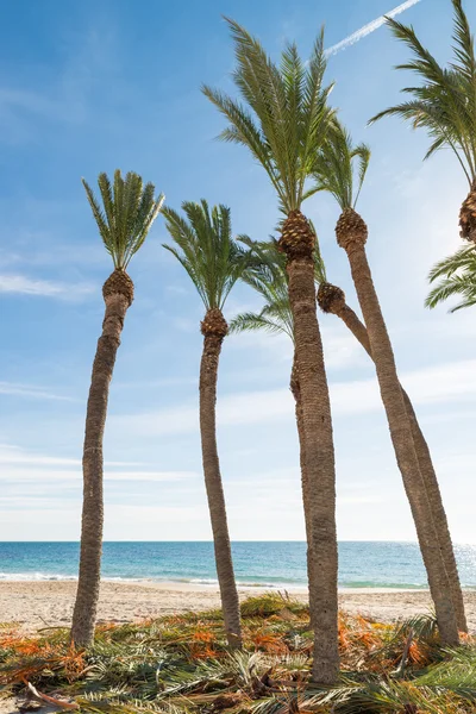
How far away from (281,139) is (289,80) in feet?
3.74

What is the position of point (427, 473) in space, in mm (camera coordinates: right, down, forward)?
(4056, 2479, 10500)

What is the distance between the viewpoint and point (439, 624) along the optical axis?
813cm

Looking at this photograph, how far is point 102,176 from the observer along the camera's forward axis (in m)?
11.6

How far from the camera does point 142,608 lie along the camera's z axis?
19.1 metres

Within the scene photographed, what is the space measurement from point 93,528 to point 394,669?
5.43m

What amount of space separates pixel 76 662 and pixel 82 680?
1.45ft

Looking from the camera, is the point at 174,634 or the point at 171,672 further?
the point at 174,634

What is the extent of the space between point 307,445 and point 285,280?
7.64m

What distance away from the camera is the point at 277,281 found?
45.8ft

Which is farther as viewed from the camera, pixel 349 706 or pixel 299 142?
pixel 299 142

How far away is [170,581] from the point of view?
47812mm

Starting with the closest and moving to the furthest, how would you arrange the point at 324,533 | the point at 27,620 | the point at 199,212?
1. the point at 324,533
2. the point at 199,212
3. the point at 27,620

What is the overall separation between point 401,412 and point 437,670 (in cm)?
460

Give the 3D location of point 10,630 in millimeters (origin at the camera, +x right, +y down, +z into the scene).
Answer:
(-5783, 6931, 12469)

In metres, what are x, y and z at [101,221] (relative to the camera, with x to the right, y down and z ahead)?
(-3.21, -3.18, 11.57)

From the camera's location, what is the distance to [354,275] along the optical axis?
434 inches

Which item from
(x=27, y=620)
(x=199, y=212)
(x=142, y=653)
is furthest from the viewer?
(x=27, y=620)

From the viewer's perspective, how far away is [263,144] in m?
9.41

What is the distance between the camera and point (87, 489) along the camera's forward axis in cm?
923

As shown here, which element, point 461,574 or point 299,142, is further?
point 461,574

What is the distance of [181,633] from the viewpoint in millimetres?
9633

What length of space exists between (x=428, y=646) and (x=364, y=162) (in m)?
11.0
